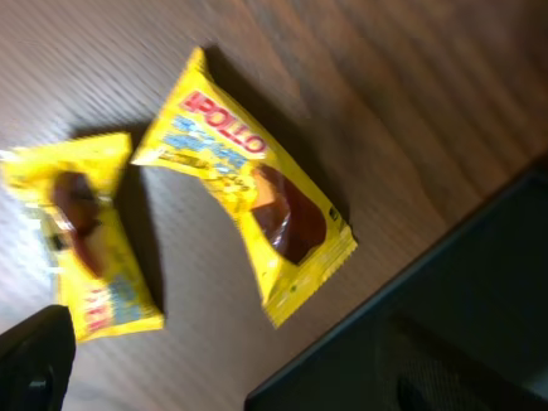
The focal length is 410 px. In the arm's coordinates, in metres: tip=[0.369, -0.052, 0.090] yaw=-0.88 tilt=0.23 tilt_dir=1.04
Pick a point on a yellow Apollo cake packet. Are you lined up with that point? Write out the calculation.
Yellow Apollo cake packet: at (207, 140)
Going straight down, the gripper lands at: (235, 217)
Error right in the image ≈ -0.012 m
Error up in the image ≈ 0.033 m
Image right, in the arm's axes = (cos(yaw), sin(yaw)) = (cos(-0.88), sin(-0.88)) = (0.637, -0.771)
Image up, in the arm's axes = (-sin(yaw), cos(yaw)) = (0.771, 0.637)
Move = error right · image right + error up · image up = -0.012 · (0.637, -0.771) + 0.033 · (0.771, 0.637) = (0.018, 0.030) m
Goal = tip + move = (0.369, -0.052) + (0.018, 0.030) = (0.387, -0.022) m
Length of the move = √(0.018² + 0.030²) = 0.035 m
Lined up (within 0.02 m)? 0.035 ≥ 0.02, so no
